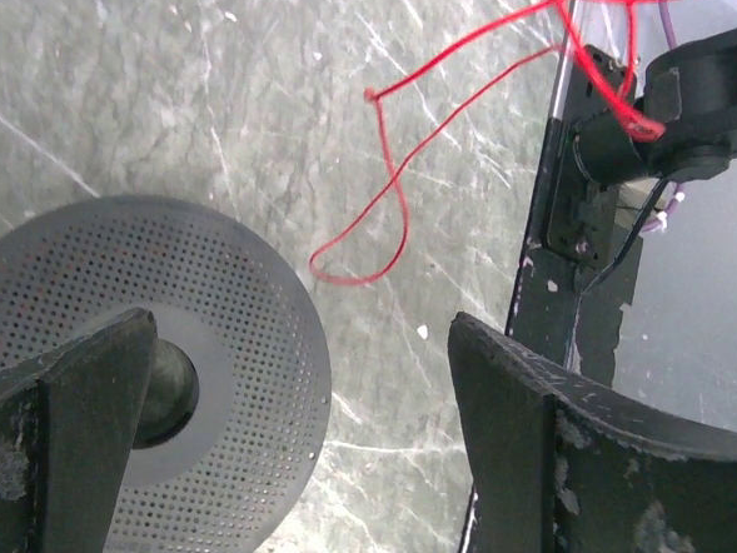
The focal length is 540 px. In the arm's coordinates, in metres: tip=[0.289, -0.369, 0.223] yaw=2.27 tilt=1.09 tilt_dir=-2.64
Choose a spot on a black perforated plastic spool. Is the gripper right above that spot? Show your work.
Black perforated plastic spool: pixel (106, 255)
Going straight down, the gripper lands at: (213, 332)
Error right in the picture ≈ -0.054 m
Error up in the picture ≈ 0.036 m
Picture right, in the arm's axes = (cos(yaw), sin(yaw)) = (cos(2.27), sin(2.27)) = (-0.644, 0.765)
Picture up, in the arm's axes = (-sin(yaw), cos(yaw)) = (-0.765, -0.644)
Move = error right × picture right + error up × picture up = -0.054 × (-0.644, 0.765) + 0.036 × (-0.765, -0.644) = (0.007, -0.064) m
Goal = tip + move = (0.289, -0.369) + (0.007, -0.064) = (0.296, -0.433) m
Distance to move = √(0.007² + (-0.064)²) = 0.064 m
Lined up (within 0.02 m)? 0.064 ≥ 0.02, so no
